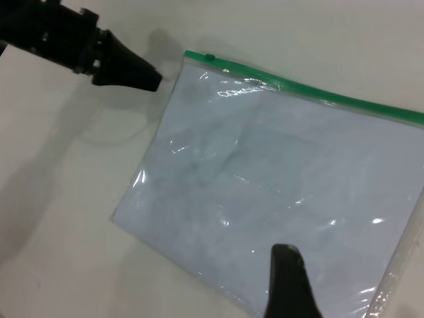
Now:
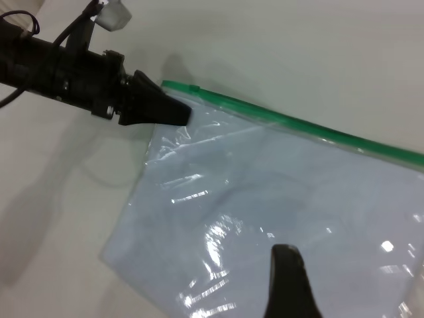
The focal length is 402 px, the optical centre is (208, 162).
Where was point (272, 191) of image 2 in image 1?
[276, 148]
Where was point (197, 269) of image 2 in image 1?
[207, 222]
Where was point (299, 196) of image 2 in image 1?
[301, 150]
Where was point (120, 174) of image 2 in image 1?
[128, 141]
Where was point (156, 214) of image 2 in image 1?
[165, 176]
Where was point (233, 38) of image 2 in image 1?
[234, 9]
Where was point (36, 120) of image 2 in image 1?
[40, 94]
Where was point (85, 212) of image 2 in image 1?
[94, 179]
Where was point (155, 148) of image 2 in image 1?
[162, 114]
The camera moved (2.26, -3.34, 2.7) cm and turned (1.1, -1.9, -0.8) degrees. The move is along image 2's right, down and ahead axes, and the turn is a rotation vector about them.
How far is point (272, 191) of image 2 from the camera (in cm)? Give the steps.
Match in image 1: (276, 148)
Lens distortion: small
With the camera's turn undone = (276, 148) rotated by (-1.1, 1.9, 0.8) degrees = (290, 157)
Disparity in y = 157 - 191 = -34 px
Pixels from centre = 157 - 162 = -5 px
Depth = (focal length * move down - pixels from centre * move ahead) / disparity = (402 * (-3.34) - (-5) * 2.7) / (-34) = (-1342.68 - (-13.5)) / (-34) = -1329.18 / (-34) = 39.1 cm
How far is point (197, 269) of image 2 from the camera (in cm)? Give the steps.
Match in image 1: (207, 222)
Lens distortion: small
With the camera's turn undone = (207, 222) rotated by (-1.1, 1.9, 0.8) degrees = (219, 230)
Disparity in y = 230 - 269 = -39 px
Pixels from centre = 230 - 162 = 68 px
Depth = (focal length * move down - pixels from centre * move ahead) / disparity = (402 * (-3.34) - 68 * 2.7) / (-39) = (-1342.68 - 183.6) / (-39) = -1526.28 / (-39) = 39.1 cm
